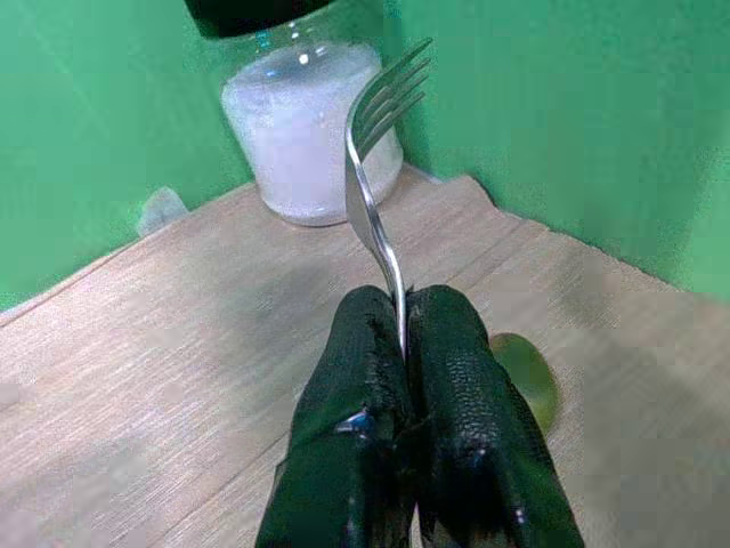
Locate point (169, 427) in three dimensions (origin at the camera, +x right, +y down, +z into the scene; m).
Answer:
(-0.106, 0.086, 0.247)

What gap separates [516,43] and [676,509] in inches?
8.05

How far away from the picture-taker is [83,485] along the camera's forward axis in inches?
9.10

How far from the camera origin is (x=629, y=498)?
17.7 centimetres

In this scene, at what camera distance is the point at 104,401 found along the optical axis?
0.882ft

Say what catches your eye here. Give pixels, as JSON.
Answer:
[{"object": "silver fork", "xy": [361, 203]}]

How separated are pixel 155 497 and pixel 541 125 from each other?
0.261 meters

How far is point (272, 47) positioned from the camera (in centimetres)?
26.7

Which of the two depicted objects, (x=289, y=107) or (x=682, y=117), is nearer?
(x=682, y=117)

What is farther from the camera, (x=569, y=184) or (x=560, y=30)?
(x=569, y=184)

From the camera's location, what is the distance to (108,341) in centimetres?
30.5

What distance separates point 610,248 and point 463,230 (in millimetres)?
91

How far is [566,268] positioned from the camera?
0.853ft

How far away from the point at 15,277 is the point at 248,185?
0.194 metres

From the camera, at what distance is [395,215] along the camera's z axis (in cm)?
32.7

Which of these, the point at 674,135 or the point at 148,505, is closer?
the point at 674,135

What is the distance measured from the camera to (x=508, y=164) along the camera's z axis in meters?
0.263

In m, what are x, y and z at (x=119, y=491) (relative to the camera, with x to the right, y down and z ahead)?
(-0.122, 0.110, 0.225)
